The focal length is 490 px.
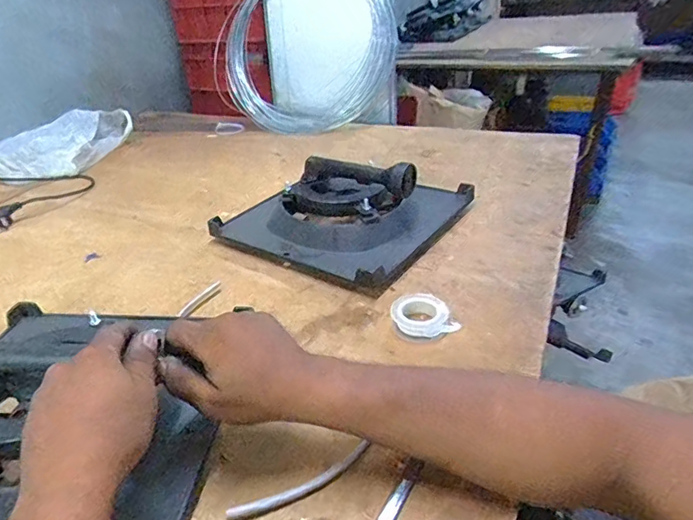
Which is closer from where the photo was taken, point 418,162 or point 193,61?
point 418,162

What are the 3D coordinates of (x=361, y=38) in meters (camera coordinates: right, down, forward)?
(0.035, -0.530, 1.182)

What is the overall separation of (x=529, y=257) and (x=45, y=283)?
671 millimetres

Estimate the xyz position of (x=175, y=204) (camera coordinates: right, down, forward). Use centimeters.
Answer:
(-31.5, -10.3, 88.1)

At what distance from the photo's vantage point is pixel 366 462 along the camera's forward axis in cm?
39.6

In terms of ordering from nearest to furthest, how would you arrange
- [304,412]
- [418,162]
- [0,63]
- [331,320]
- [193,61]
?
[304,412] < [331,320] < [418,162] < [0,63] < [193,61]

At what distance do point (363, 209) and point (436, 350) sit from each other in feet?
0.78

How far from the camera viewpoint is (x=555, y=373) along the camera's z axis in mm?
1596

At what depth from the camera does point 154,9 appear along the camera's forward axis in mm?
1453

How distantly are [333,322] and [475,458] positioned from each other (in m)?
0.24

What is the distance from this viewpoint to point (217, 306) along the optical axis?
605 millimetres

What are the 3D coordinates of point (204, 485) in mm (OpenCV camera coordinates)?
(-115, 183, 390)

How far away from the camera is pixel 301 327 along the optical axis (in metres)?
0.56

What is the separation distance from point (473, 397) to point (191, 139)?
3.502ft

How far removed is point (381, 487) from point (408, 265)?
0.33 metres

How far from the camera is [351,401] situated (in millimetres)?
361

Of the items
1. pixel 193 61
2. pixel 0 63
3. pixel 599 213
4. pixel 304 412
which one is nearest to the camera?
pixel 304 412

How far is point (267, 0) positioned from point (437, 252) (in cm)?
91.7

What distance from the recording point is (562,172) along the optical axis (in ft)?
2.96

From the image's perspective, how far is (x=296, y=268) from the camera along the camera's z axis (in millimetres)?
659

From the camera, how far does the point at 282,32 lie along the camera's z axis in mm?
1269

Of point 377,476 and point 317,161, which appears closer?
point 377,476

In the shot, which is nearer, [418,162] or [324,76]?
[418,162]
